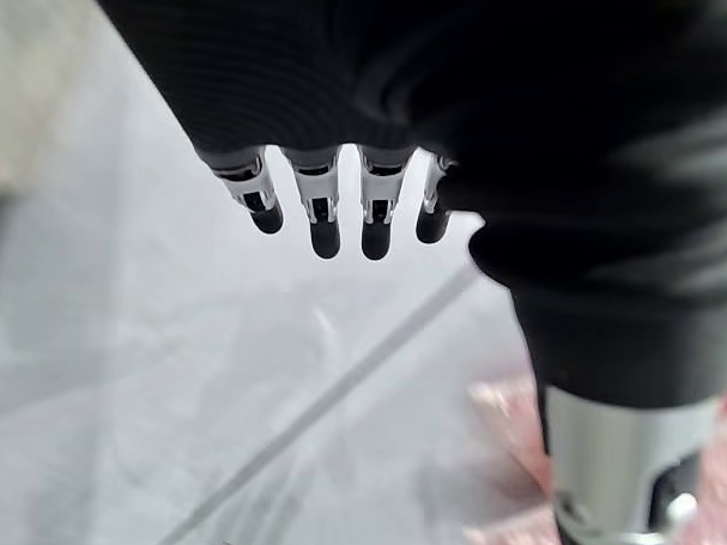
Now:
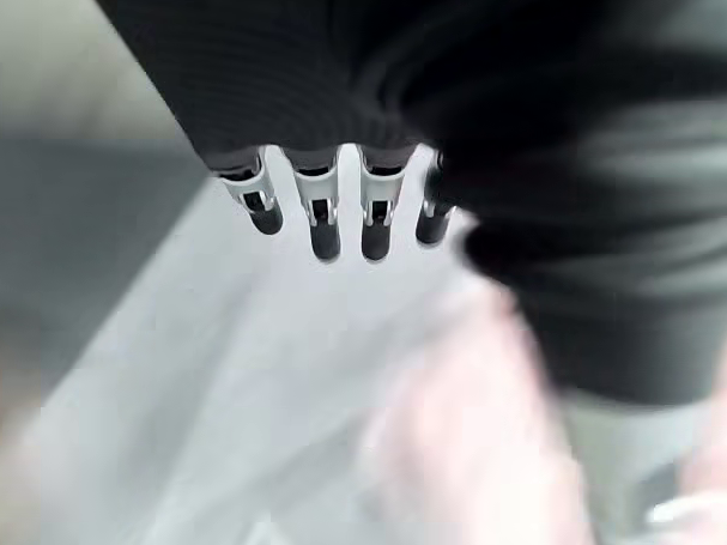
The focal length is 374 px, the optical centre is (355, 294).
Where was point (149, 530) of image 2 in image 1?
out of view
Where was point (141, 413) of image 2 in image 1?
[47, 504]
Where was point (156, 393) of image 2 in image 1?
[56, 480]
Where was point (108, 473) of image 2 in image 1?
out of view
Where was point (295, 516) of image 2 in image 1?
out of view
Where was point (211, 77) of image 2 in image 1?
on the gripper
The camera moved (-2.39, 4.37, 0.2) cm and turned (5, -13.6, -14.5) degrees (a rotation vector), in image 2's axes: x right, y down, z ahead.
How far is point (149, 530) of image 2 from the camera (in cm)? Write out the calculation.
Same point in image 1: out of view, so can't triangulate
Depth by eye ~ 55.3 cm
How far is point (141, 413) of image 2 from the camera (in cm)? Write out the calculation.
Same point in image 1: (47, 504)
Lens distortion: small
Corrected for the turn = (47, 504) rotated by (-5, 13.6, 14.5) degrees = (126, 446)
Disparity in y = 446 - 413 = 33 px
Pixels from centre = 446 - 294 = 152 px
Depth = (focal length * move down - pixels from centre * move ahead) / disparity = (374 * 4.37 - 152 * 0.2) / 33 = (1634.38 - 30.4) / 33 = 1603.98 / 33 = 48.6 cm
